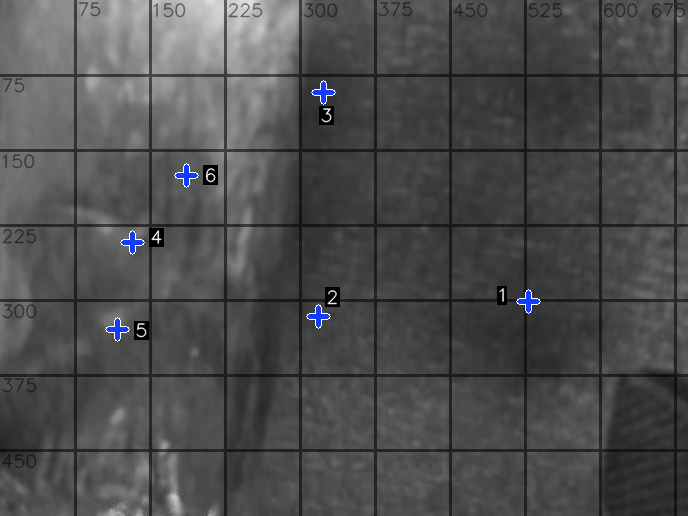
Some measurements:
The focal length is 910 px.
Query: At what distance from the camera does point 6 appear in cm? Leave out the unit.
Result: 10.4
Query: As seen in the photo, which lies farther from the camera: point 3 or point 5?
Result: point 3
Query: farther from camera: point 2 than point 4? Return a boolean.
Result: True
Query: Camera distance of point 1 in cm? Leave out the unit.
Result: 14.4
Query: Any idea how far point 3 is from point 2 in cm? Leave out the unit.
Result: 3.7
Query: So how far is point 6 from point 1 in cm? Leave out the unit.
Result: 6.4
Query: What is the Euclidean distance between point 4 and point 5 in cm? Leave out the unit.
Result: 1.1
